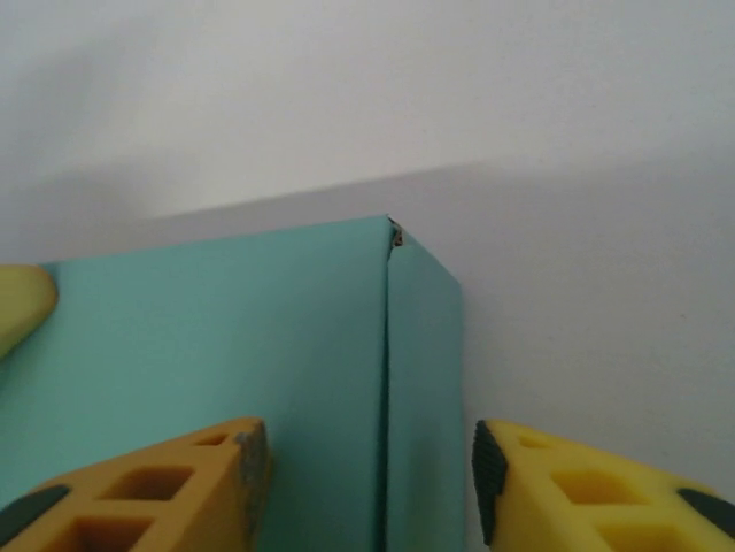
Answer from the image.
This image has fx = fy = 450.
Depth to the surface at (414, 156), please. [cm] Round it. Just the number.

14

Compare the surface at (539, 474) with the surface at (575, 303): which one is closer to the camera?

surface at (539, 474)

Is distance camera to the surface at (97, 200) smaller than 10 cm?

No

